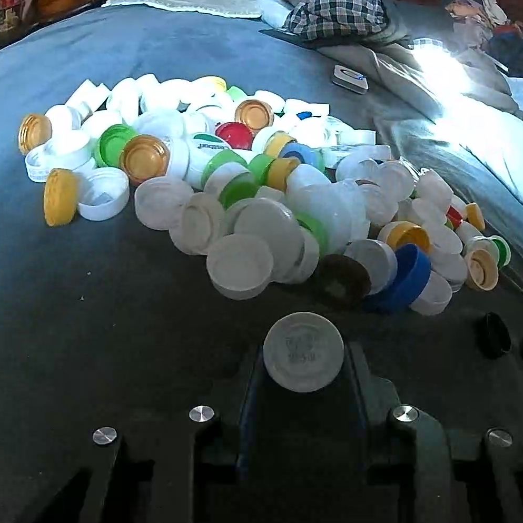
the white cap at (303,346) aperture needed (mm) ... 29
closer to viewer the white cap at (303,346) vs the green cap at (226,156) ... white cap
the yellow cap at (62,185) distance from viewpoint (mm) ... 125
